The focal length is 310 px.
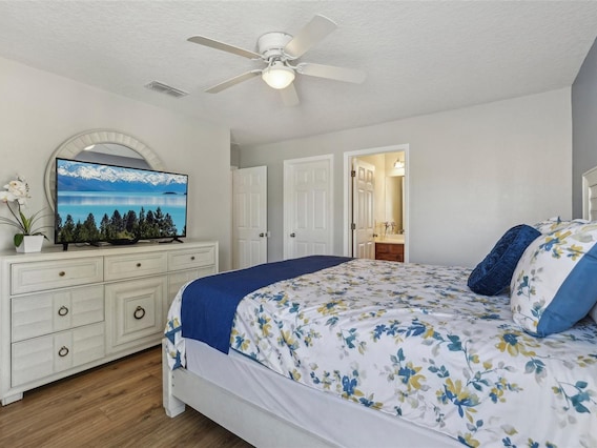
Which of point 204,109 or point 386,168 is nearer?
point 204,109

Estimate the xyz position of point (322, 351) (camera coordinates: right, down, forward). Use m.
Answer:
(0.10, 0.53, 1.27)

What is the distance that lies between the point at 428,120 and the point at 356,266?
220 centimetres

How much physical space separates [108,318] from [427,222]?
3.34 metres

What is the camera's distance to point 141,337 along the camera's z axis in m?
2.79

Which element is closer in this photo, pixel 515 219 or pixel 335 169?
pixel 515 219

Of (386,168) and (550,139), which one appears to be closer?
(550,139)

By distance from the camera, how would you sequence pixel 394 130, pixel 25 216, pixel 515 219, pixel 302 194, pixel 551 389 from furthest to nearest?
1. pixel 302 194
2. pixel 394 130
3. pixel 515 219
4. pixel 25 216
5. pixel 551 389

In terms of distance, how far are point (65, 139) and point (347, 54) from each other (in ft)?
8.29

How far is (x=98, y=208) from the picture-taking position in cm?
282

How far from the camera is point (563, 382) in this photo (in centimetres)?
81

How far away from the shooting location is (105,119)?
9.95ft

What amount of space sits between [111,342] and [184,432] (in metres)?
1.23

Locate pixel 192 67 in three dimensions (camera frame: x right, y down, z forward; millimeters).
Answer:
(-860, -1278, 2540)

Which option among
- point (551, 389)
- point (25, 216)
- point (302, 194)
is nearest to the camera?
point (551, 389)

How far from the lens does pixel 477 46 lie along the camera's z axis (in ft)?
7.04

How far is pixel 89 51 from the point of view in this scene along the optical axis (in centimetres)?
231

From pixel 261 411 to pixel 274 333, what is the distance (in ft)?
1.33

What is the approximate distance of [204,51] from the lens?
2.28 metres

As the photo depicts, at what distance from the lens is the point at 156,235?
10.6 feet

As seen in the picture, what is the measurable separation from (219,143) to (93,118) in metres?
1.45

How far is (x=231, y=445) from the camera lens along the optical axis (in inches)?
66.2

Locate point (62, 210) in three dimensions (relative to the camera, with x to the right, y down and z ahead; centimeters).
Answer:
(-196, -11, 263)
